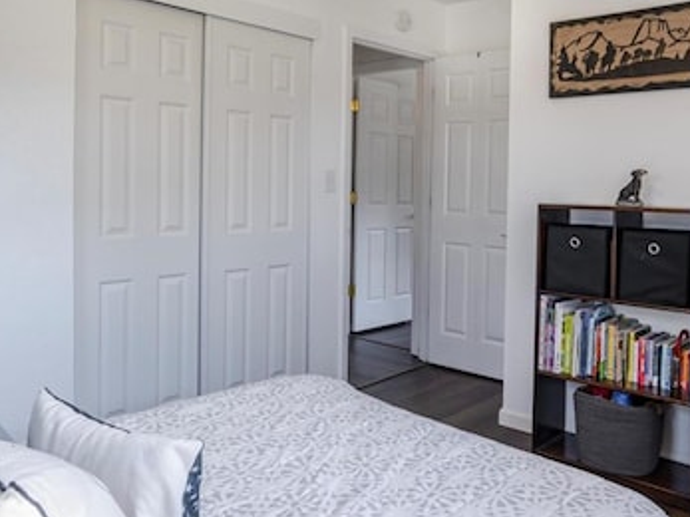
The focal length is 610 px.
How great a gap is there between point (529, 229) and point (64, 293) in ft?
6.88

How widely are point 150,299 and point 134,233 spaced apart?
320 millimetres

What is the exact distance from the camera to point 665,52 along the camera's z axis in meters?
2.40

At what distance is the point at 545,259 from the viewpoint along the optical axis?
2.66 metres

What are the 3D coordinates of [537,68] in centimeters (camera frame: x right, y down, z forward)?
(98, -97, 290)

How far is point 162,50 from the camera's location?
3.01 metres

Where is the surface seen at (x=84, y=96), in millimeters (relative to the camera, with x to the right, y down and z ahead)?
(-1100, -716, 2834)

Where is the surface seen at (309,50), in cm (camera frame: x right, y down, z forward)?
(-19, -119, 347)

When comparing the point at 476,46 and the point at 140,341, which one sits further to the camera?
the point at 476,46

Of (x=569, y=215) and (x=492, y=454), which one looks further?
(x=569, y=215)

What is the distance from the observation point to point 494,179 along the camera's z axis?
150 inches

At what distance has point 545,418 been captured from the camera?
9.33ft

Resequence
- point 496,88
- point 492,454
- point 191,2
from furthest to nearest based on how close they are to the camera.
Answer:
point 496,88 → point 191,2 → point 492,454

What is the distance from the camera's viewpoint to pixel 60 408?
127 cm

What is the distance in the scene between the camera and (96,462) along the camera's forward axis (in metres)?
1.10

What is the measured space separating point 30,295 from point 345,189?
162 centimetres

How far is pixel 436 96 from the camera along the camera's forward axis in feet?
13.3

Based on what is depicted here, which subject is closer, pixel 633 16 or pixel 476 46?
pixel 633 16

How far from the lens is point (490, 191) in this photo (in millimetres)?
3820

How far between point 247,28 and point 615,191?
6.77 feet

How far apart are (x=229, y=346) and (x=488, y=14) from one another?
2.63 metres

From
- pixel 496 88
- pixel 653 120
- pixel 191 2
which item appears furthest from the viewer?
pixel 496 88

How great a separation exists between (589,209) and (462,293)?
156 cm
